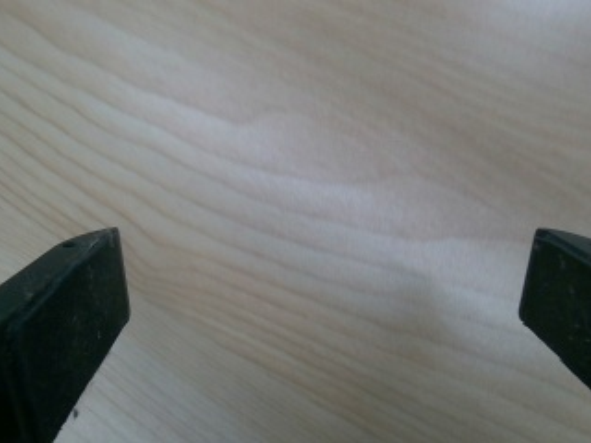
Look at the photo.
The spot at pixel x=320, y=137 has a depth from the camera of 0.15 m.
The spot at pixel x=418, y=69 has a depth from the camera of 0.15 m.
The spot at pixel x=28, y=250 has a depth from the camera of 0.15 m.
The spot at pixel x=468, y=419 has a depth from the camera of 0.13 m.
